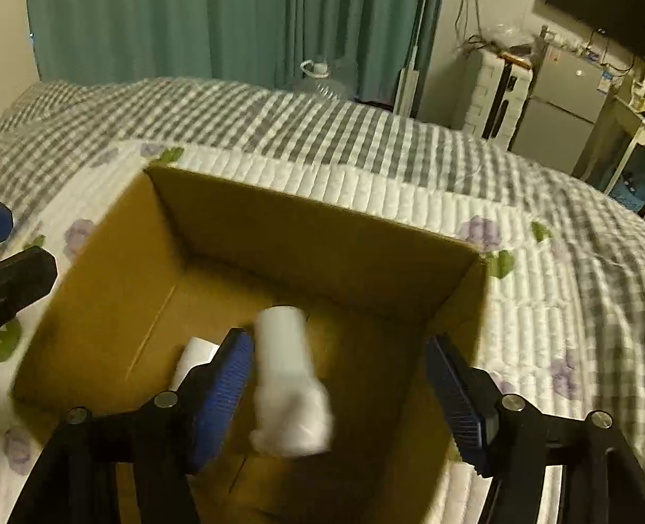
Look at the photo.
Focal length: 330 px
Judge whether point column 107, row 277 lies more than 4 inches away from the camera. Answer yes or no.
Yes.

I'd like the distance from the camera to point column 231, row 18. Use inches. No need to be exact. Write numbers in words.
Forty-eight inches.

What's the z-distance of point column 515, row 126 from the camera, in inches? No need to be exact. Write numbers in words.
Fifty-two inches.

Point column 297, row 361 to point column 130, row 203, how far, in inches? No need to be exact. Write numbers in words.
Six inches.

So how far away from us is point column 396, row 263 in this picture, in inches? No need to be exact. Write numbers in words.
Seven inches.

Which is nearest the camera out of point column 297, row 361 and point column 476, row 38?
Point column 297, row 361.

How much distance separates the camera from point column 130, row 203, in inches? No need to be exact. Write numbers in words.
Seven inches.

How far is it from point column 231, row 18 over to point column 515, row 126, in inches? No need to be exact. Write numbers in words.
Fifty-nine inches.

